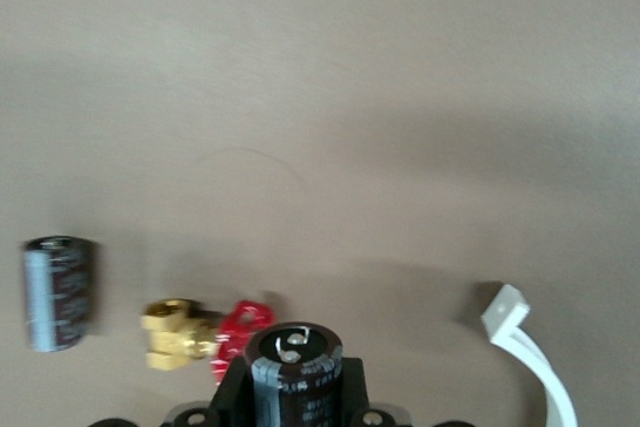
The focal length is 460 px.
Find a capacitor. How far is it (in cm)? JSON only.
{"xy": [58, 269], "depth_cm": 24.7}
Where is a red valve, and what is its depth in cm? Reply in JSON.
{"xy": [251, 317], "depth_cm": 23.7}
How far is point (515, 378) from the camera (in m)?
0.264
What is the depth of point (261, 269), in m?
0.260
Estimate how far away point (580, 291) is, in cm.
24.6
